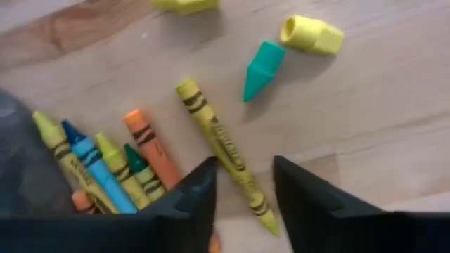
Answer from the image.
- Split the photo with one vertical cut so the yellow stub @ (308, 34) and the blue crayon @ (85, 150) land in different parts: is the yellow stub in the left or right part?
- Right
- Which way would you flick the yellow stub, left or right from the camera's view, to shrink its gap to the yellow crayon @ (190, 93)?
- Left
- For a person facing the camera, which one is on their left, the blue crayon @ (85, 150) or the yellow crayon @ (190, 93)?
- The yellow crayon
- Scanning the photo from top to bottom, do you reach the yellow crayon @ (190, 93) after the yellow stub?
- Yes
